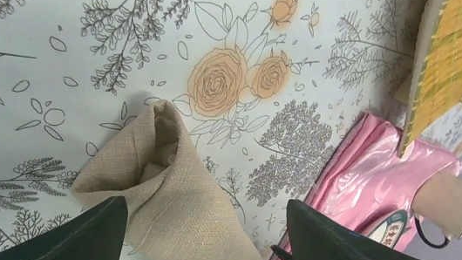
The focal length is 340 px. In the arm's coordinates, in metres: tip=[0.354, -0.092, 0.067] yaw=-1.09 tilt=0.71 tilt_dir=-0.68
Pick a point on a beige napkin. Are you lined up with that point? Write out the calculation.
Beige napkin: pixel (185, 227)
Where the gripper would land if lowered vertically: (181, 185)
Error right in the picture ≈ -0.002 m
Error up in the picture ≈ -0.024 m
Picture right, in the arm's axes = (cos(yaw), sin(yaw)) = (cos(-1.09), sin(-1.09)) = (0.462, -0.887)
Picture up, in the arm's axes = (-sin(yaw), cos(yaw)) = (0.887, 0.462)
Move = error right · picture right + error up · picture up = -0.002 · (0.462, -0.887) + (-0.024) · (0.887, 0.462) = (-0.022, -0.009) m
New position = tip + move = (0.354, -0.092) + (-0.022, -0.009) = (0.332, -0.101) m
Distance to move = √((-0.022)² + (-0.009)²) = 0.024 m
Lined up (within 0.02 m)? 0.024 ≥ 0.02, so no
